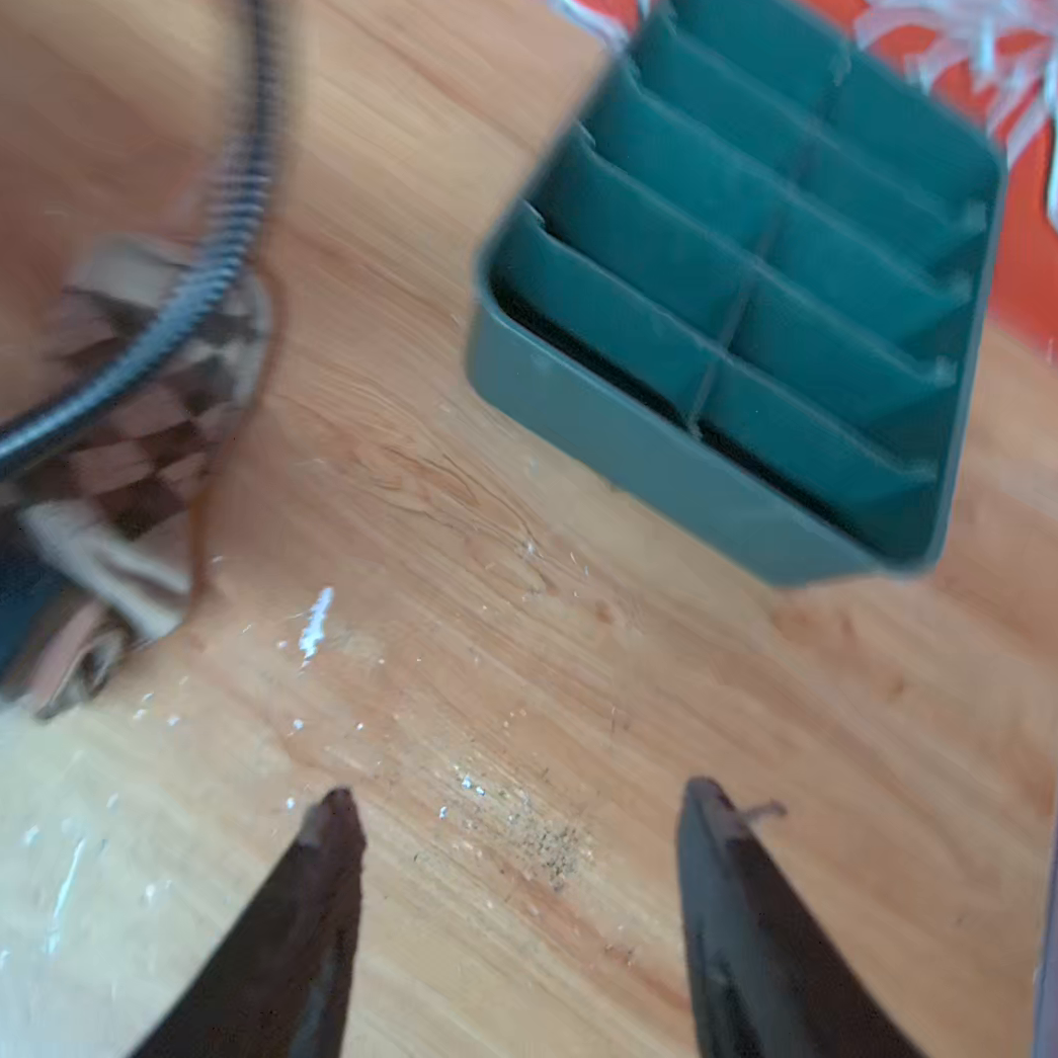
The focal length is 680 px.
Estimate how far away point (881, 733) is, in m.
0.349
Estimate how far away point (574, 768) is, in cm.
30.3
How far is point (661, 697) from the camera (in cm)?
32.6
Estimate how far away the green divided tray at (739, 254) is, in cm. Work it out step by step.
Actual size ≈ 23.4 cm
Opposite edges: (557, 145), (965, 412)
Apparent size = √((965 − 557)² + (412 − 145)²) = 488 px
Distance = focal length × actual size ÷ apparent size = 680 × 23.4 ÷ 488 = 32.6 cm
